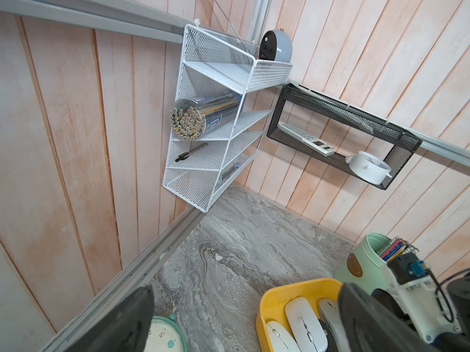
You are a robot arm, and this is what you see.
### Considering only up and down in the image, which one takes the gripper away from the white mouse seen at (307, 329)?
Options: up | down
up

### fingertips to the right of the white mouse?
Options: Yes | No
No

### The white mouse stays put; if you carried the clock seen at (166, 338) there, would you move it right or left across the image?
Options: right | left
right

